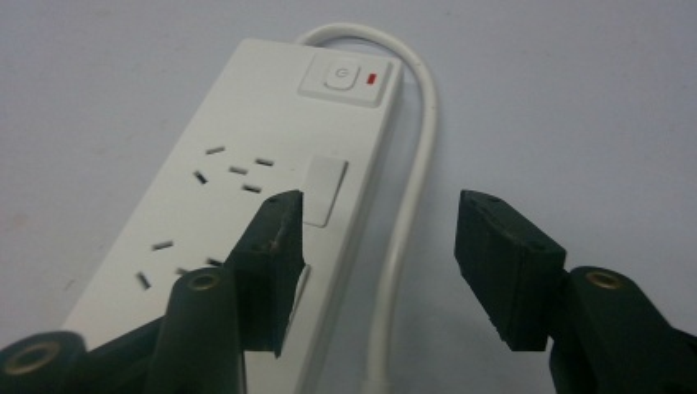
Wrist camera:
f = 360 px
Question: Scanning upward from the bottom edge of the image, which of the power strip or the main power button at <342, 73> do you hit last?
Answer: the main power button

Question: In standard image coordinates, where y grows downward, which of the main power button at <342, 73> or the power strip has the larger y value?
Answer: the power strip

